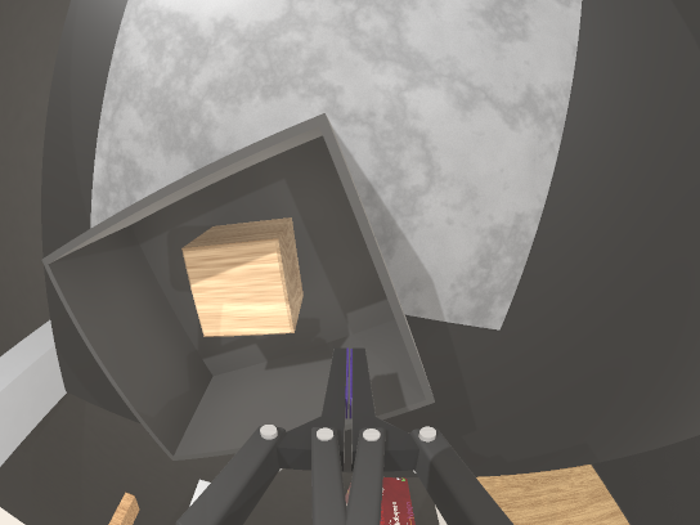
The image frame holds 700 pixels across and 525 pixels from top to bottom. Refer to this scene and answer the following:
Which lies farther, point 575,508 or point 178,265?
point 575,508

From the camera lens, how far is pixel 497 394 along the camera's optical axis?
245 mm

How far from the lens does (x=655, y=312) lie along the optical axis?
231mm

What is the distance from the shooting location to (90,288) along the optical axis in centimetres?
14.3

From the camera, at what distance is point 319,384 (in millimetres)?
181

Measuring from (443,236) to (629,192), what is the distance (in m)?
0.150

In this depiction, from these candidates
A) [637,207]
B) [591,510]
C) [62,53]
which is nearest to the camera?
[62,53]

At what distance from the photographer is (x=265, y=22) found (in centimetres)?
15.9

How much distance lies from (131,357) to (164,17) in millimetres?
193

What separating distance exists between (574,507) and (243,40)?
1.741 metres

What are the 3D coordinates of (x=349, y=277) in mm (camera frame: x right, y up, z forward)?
(0, -8, 205)

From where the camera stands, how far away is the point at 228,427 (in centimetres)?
16.8

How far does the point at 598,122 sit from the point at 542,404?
22.1 centimetres

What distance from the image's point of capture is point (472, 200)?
0.195 meters

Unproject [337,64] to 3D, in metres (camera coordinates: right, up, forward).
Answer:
(-0.006, 0.104, 0.169)

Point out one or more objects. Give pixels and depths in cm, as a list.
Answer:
- cube (246,278): 15.4 cm
- bin (239,375): 21.7 cm

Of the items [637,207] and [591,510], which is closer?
[637,207]

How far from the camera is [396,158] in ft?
0.611
